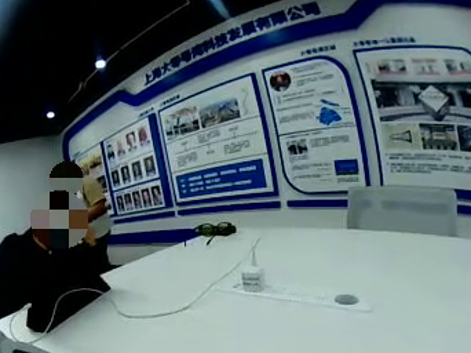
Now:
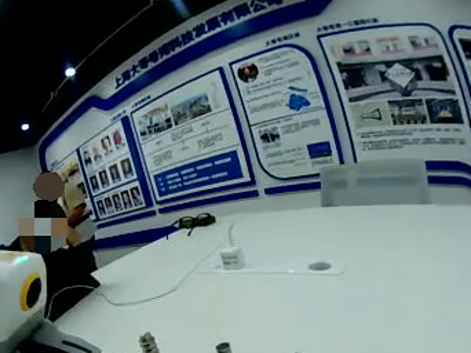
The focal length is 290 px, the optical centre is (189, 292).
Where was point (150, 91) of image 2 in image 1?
[180, 91]
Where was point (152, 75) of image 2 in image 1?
[183, 74]
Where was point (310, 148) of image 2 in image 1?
[337, 164]
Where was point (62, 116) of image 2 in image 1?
[89, 107]
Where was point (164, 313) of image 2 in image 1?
[176, 334]
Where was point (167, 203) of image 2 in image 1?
[187, 205]
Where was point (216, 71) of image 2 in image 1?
[248, 76]
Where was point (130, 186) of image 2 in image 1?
[151, 185]
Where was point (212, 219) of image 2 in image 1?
[233, 230]
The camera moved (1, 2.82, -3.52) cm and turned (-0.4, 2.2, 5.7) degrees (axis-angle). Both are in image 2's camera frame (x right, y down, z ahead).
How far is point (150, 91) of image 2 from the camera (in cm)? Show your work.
Same point in image 1: (180, 91)
Lens distortion: too large to triangulate
Depth ≈ 234.5 cm
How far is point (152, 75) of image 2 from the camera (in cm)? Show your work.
Same point in image 1: (183, 74)
Lens distortion: too large to triangulate
Depth ≈ 223.4 cm
